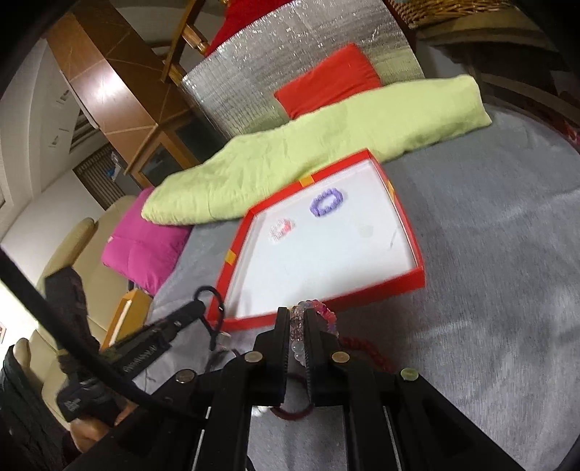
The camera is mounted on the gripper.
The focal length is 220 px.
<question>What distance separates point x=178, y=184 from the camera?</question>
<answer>approx. 0.548 meters</answer>
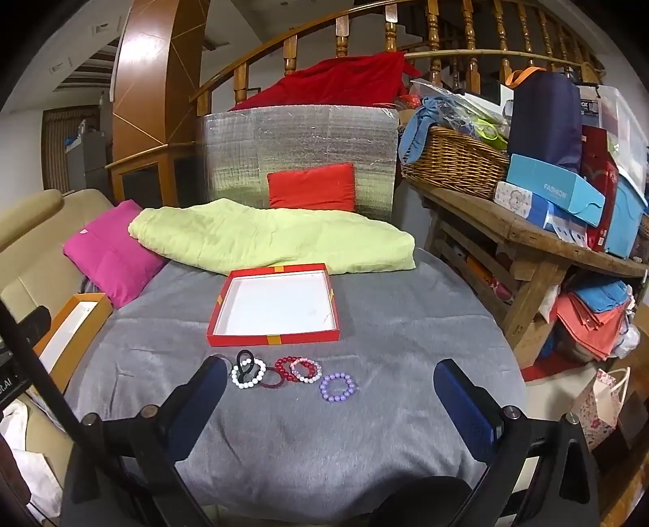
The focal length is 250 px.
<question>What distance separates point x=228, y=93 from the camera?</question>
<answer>approx. 1.249 meters</answer>
